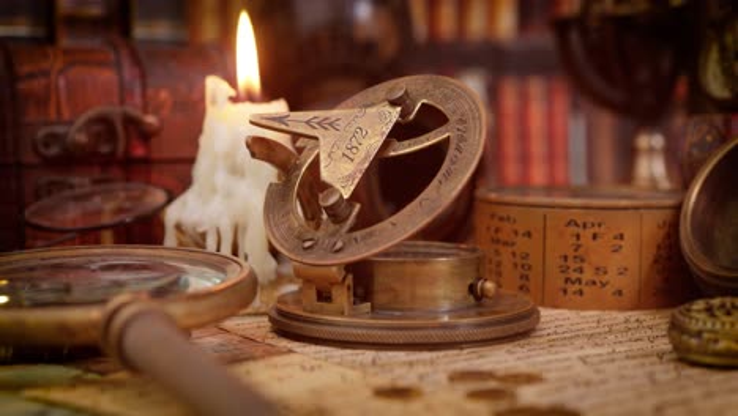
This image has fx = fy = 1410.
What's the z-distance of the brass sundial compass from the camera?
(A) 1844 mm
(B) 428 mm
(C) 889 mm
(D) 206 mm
(B) 428 mm
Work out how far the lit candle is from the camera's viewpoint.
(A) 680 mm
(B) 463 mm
(B) 463 mm
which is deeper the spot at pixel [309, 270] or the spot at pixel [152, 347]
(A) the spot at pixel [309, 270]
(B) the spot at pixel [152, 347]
(A) the spot at pixel [309, 270]
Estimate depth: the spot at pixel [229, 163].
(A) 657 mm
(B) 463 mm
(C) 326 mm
(B) 463 mm
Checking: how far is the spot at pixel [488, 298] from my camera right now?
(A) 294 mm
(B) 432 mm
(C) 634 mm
(B) 432 mm
